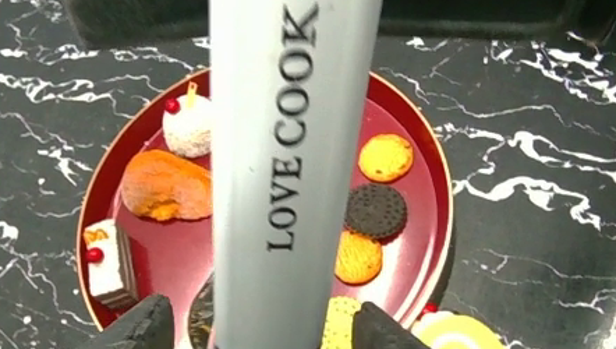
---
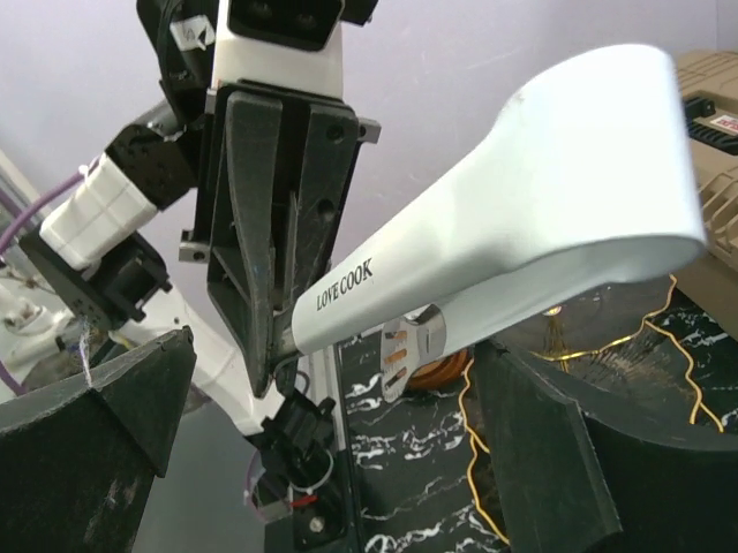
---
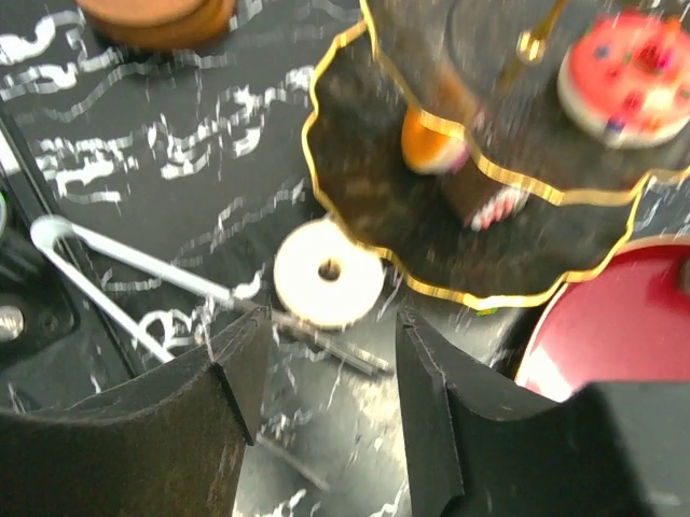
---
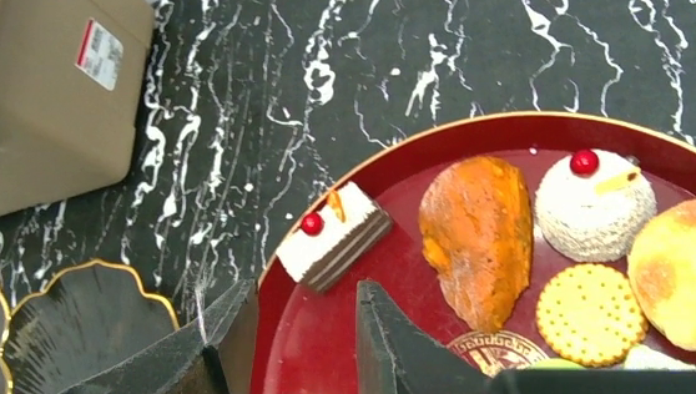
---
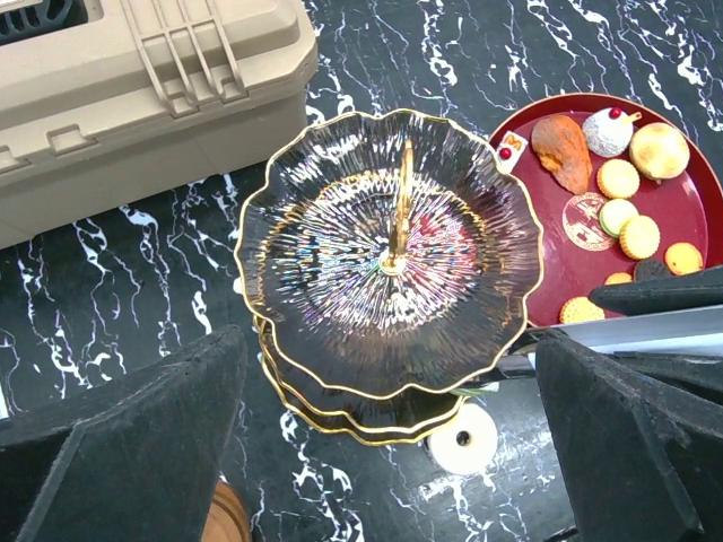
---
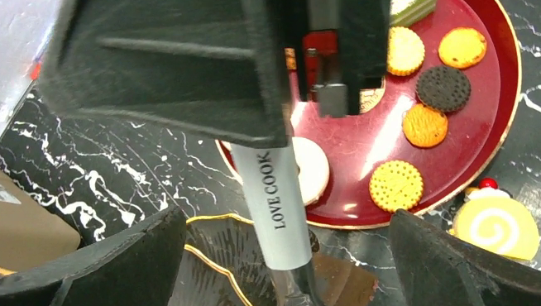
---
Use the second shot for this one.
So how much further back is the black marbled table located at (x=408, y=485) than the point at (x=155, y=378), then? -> Approx. 492 millimeters
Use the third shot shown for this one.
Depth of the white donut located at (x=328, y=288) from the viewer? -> Approx. 295 millimeters
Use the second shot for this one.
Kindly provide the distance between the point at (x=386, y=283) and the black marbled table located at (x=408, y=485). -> Approx. 565 millimeters
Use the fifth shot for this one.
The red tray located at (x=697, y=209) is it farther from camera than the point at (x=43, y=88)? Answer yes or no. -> Yes
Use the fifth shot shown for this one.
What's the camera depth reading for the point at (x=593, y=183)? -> Approx. 553 millimeters
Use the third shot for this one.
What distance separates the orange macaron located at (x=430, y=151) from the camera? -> Approx. 321 millimeters
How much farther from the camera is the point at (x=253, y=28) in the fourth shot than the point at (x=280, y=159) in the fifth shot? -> 199 millimeters
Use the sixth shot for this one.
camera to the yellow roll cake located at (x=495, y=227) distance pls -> Approx. 268 millimeters
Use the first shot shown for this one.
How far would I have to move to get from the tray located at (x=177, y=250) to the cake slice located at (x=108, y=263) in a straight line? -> Approx. 60 millimeters
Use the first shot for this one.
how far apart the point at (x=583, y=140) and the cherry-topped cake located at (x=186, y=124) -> Approx. 318 millimeters
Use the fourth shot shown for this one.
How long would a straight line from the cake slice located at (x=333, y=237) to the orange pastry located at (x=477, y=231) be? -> Approx. 80 millimeters
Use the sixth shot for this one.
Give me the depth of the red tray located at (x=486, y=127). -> Approx. 318 millimeters
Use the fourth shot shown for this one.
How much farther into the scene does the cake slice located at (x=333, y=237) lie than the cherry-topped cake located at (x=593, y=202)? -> Approx. 54 millimeters
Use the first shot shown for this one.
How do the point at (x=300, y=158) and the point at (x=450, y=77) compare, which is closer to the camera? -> The point at (x=300, y=158)
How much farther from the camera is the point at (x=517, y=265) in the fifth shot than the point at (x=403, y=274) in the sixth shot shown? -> 150 millimeters
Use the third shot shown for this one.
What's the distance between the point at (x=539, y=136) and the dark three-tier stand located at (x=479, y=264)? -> Approx. 130 millimeters
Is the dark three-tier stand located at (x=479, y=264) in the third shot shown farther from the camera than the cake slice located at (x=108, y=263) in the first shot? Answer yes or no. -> No
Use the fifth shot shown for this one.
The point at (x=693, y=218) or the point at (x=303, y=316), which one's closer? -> The point at (x=303, y=316)
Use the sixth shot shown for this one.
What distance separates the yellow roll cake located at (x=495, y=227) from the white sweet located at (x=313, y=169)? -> Approx. 158 millimeters
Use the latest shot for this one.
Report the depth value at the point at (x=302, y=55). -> Approx. 81 millimeters
